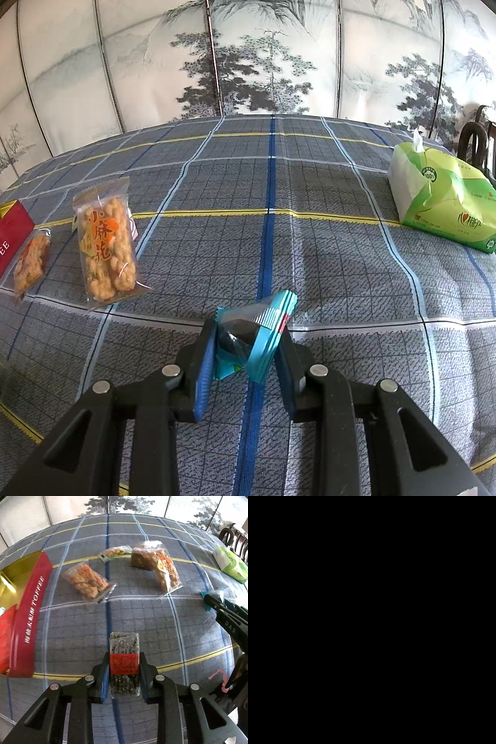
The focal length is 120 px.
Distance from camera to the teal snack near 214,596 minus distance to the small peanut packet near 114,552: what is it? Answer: roughly -3.9 cm
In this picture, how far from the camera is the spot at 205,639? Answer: roughly 15.9 cm
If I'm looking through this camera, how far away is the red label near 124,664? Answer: roughly 9.8 cm
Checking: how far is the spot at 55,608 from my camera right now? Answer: roughly 16.8 cm
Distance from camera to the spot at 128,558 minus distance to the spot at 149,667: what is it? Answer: roughly 12.4 cm
